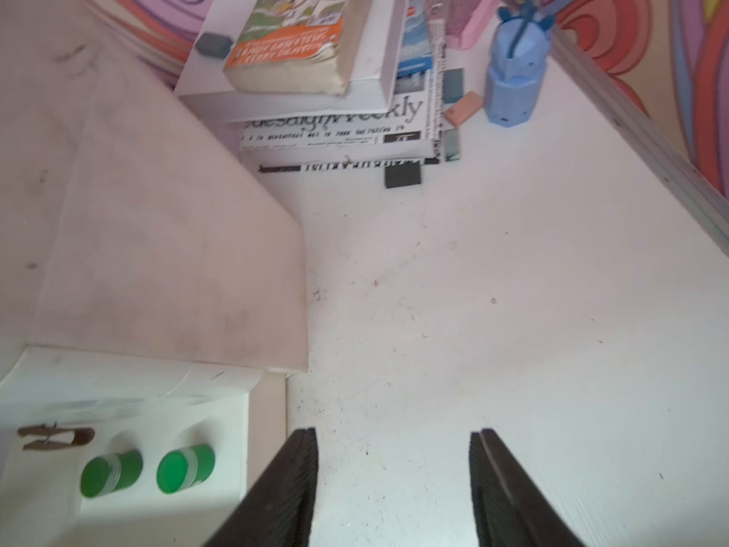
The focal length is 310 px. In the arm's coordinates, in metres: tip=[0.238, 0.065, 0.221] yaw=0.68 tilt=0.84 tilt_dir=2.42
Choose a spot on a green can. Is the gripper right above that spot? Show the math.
Green can: pixel (187, 464)
Going straight down, the gripper lands at: (440, 415)
Gap right in the image: about -0.238 m
Gap up in the image: about -0.043 m
Image right, in the arm's axes = (cos(yaw), sin(yaw)) = (cos(0.68), sin(0.68)) = (0.778, 0.629)
Image up, in the arm's axes = (-sin(yaw), cos(yaw)) = (-0.629, 0.778)
Move = gap right * image right + gap up * image up = -0.238 * (0.778, 0.629) + (-0.043) * (-0.629, 0.778) = (-0.158, -0.183) m
Target = tip + move = (0.238, 0.065) + (-0.158, -0.183) = (0.080, -0.118) m
Length of the move = sqrt((-0.158)^2 + (-0.183)^2) = 0.242 m
Lined up (within 0.02 m)? 0.242 >= 0.02, so no
